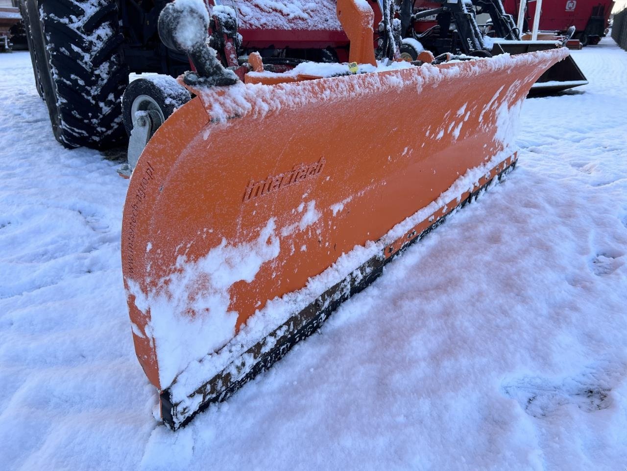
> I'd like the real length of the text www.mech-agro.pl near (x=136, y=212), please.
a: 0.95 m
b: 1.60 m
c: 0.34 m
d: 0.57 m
c
